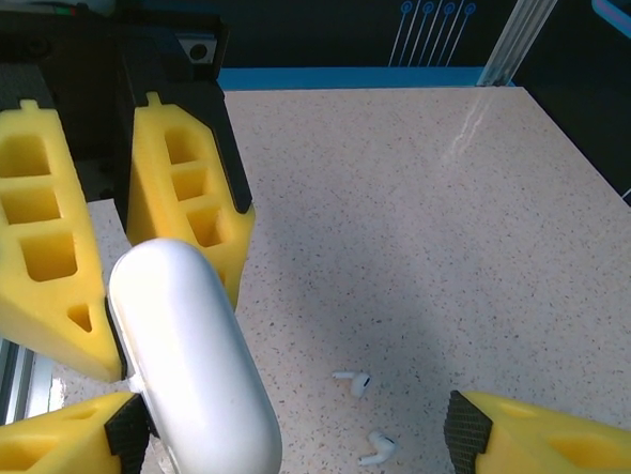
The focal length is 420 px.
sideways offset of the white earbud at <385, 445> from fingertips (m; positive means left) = -0.074
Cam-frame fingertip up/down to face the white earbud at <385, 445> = down
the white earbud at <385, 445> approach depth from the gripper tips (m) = 0.163
